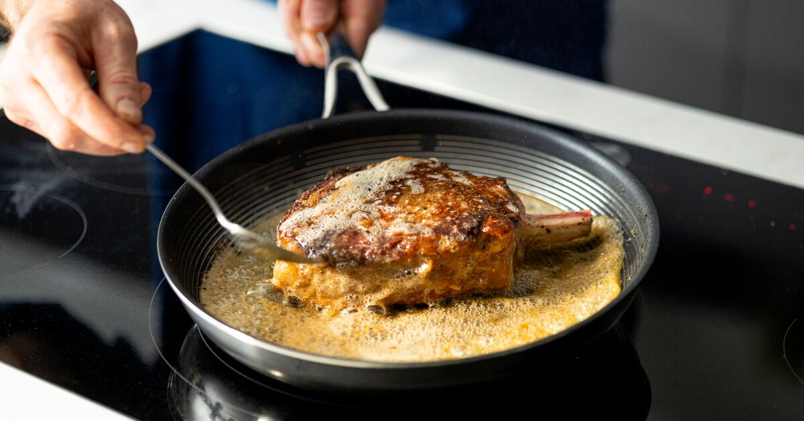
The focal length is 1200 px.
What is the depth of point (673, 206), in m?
0.793
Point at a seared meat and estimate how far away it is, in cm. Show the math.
Pixel: (409, 234)
Opposite edges: (279, 244), (590, 217)
Size in pixels = sqrt((590 - 279)^2 + (244 - 217)^2) = 312 px
Actual size: about 17.4 cm
Depth = focal length * actual size / size in pixels = 1200 * 17.4 / 312 = 66.9 cm
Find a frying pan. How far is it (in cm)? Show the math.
Pixel: (382, 139)
Opposite edges: (157, 240), (651, 204)
Size in pixels = sqrt((651 - 157)^2 + (240 - 204)^2) = 495 px
Actual size: about 31.3 cm
Depth = focal length * actual size / size in pixels = 1200 * 31.3 / 495 = 75.9 cm
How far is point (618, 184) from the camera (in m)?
0.727
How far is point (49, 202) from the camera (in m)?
0.808
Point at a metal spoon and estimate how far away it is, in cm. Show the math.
Pixel: (230, 226)
Opposite edges: (145, 145), (309, 261)
Size in pixels = sqrt((309 - 145)^2 + (261 - 145)^2) = 201 px
Actual size: about 10.6 cm
Depth = focal length * actual size / size in pixels = 1200 * 10.6 / 201 = 63.3 cm
